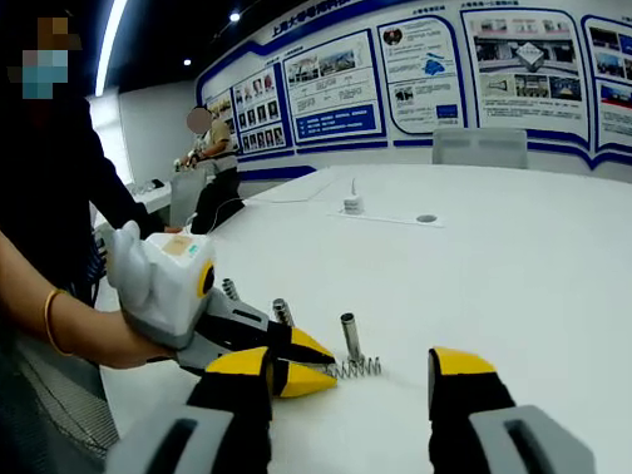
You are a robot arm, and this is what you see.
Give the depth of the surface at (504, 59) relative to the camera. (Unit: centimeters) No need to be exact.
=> I'd estimate 123 cm.
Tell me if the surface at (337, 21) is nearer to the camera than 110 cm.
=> Nope.
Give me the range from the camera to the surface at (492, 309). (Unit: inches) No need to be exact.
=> Estimated at 9 in.
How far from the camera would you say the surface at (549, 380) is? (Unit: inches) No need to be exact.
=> The surface at (549, 380) sits about 5 in away.
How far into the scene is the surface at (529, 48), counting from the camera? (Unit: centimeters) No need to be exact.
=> That's 105 cm.
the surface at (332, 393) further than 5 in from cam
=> Yep.
